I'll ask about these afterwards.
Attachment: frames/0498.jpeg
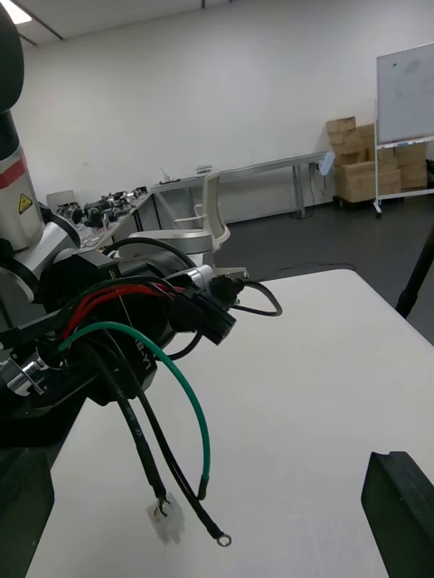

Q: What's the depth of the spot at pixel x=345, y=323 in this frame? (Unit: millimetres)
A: 848 mm
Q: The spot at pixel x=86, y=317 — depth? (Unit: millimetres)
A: 239 mm
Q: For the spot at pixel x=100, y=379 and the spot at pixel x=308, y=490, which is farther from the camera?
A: the spot at pixel x=308, y=490
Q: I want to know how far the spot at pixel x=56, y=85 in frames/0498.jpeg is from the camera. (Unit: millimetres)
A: 4412 mm
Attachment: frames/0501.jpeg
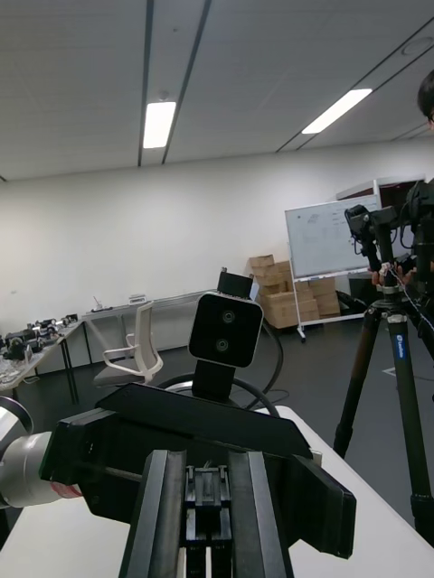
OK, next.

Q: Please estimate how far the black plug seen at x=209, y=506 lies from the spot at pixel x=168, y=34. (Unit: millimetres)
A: 2910 mm
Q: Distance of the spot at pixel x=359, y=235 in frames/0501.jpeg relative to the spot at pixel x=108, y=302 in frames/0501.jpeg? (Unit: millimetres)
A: 4182 mm
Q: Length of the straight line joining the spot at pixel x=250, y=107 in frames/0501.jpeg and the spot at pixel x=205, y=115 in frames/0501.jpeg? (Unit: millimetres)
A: 468 mm
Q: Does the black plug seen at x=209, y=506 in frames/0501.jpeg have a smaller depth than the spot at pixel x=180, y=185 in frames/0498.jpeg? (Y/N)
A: Y
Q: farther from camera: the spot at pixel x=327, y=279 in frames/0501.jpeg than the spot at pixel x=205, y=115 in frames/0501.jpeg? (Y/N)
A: Y
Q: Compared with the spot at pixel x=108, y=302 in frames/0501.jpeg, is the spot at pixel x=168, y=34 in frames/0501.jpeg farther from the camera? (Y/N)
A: N
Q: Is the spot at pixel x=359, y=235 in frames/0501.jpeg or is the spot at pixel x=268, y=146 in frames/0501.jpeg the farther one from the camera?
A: the spot at pixel x=268, y=146 in frames/0501.jpeg
